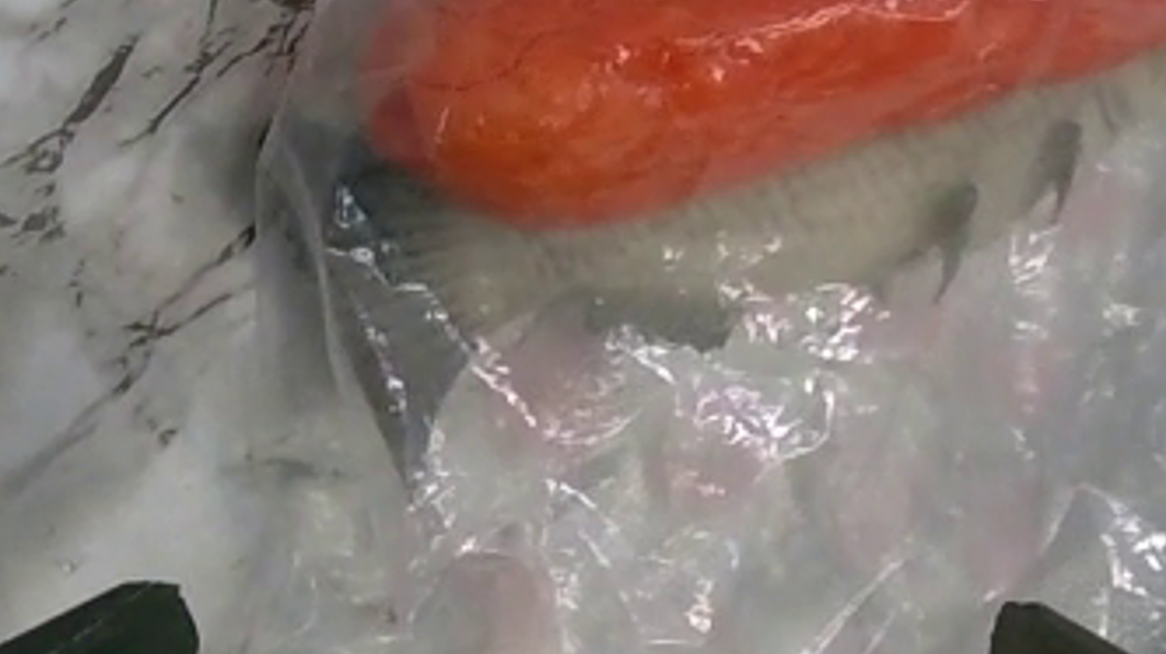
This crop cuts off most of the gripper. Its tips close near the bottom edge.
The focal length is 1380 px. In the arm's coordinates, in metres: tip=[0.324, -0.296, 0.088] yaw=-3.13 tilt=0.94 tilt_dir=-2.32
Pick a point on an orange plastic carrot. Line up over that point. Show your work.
Orange plastic carrot: pixel (572, 82)
Where the gripper would land: (259, 510)
Error right in the image ≈ 0.026 m
Error up in the image ≈ 0.059 m
Image right, in the arm's axes = (cos(yaw), sin(yaw)) = (cos(-3.13), sin(-3.13)) = (-1.000, -0.012)
Image up, in the arm's axes = (-sin(yaw), cos(yaw)) = (0.012, -1.000)
Move = error right × image right + error up × image up = 0.026 × (-1.000, -0.012) + 0.059 × (0.012, -1.000) = (-0.025, -0.059) m
Target = tip + move = (0.324, -0.296) + (-0.025, -0.059) = (0.299, -0.355) m
Length of the move = √((-0.025)² + (-0.059)²) = 0.064 m
Lined up before the move (within 0.02 m)? 0.064 ≥ 0.02, so no
